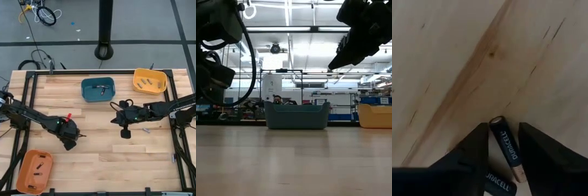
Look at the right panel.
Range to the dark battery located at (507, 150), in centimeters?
Looks like 9.8 cm.
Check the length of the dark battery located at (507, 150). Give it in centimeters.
Somewhere around 4.3 cm.
